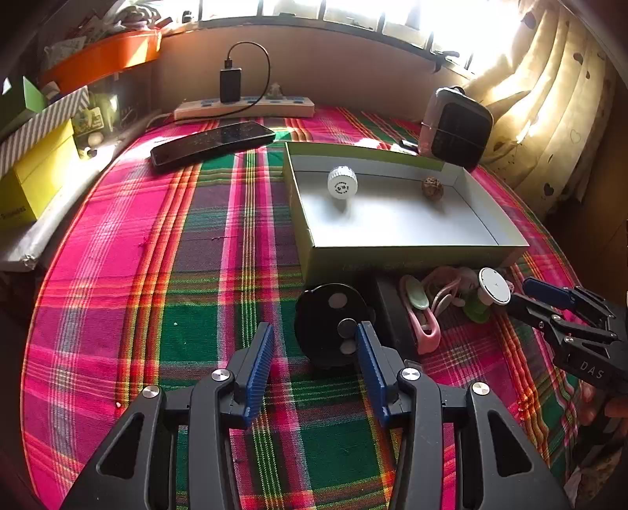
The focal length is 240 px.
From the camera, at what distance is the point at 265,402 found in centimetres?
10.9

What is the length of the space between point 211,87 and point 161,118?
0.522ft

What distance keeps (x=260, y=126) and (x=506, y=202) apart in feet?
1.437

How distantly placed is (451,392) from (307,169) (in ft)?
0.764

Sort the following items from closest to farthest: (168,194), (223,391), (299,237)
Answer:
(223,391) < (299,237) < (168,194)

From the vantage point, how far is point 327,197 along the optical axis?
21.8cm

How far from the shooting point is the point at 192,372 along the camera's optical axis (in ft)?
0.364

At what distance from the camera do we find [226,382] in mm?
72

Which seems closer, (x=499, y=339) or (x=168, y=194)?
(x=499, y=339)

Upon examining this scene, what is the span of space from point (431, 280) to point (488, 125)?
31.6cm

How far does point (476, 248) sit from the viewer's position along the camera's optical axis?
0.158 m

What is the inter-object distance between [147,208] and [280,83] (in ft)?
1.484

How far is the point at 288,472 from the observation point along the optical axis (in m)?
0.087

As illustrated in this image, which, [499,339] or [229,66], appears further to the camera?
[229,66]

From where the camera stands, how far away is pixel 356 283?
6.24 inches

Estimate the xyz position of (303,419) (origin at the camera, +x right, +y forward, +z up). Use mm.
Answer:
(-5, 106, -78)

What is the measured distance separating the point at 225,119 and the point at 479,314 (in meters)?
0.448

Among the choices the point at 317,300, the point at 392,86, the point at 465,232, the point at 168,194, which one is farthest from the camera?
the point at 392,86

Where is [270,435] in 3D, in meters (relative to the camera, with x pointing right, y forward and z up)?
(-0.022, 0.098, -0.085)

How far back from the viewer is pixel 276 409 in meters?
0.107

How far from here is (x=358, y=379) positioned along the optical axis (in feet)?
0.405

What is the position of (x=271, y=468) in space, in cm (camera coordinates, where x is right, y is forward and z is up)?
(-2.1, 8.7, -9.9)

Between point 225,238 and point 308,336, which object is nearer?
point 308,336
